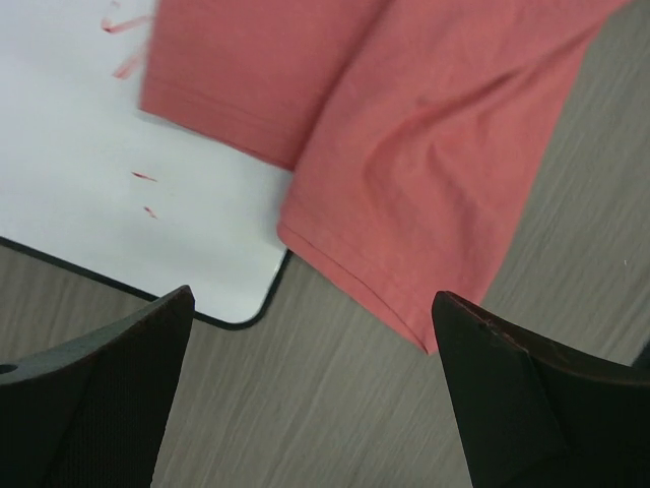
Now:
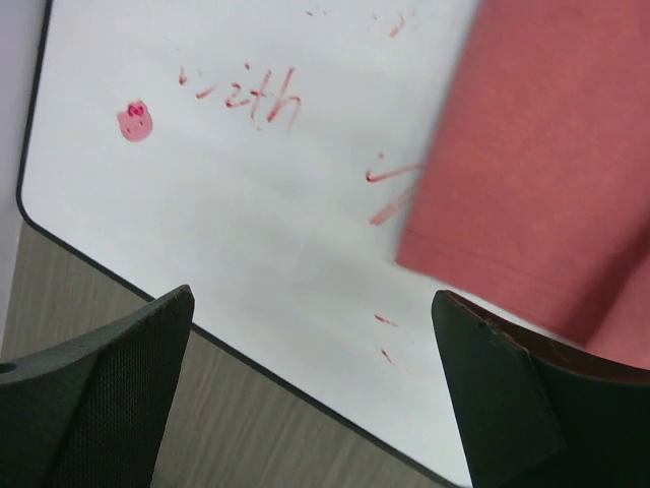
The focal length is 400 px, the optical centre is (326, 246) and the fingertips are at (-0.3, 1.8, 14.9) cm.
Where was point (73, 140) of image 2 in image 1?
out of view
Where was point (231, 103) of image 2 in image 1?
out of view
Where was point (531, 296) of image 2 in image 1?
[261, 136]
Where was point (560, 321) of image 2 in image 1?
[280, 154]
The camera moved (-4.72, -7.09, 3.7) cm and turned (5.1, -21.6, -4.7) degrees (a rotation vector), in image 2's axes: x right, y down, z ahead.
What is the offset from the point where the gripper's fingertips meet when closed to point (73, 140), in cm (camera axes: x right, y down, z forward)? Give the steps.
In image 1: out of view, so can't triangulate
Depth by eye ≈ 29.8 cm
Right of the camera ≈ -19.1 cm
Down from the camera ≈ -8.0 cm
From the fingertips = (right, down, depth) − fingertips = (-19.1, -8.0, 29.8) − (-0.3, 1.8, 14.9) = (-18.8, -9.8, 14.9) cm
Between the fingers? no
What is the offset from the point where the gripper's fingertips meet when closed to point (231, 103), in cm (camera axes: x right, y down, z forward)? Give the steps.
In image 1: out of view, so can't triangulate
Depth by eye ≈ 25.1 cm
Right of the camera = (x − centre x) × depth / focal length = (231 − 326) × 25.1 / 400 = -6.0 cm
Down from the camera = (y − centre y) × depth / focal length = (103 − 246) × 25.1 / 400 = -9.0 cm
From the fingertips = (right, down, depth) − fingertips = (-6.0, -9.0, 25.1) − (-0.3, 1.8, 14.9) = (-5.7, -10.8, 10.2) cm
Between the fingers? no
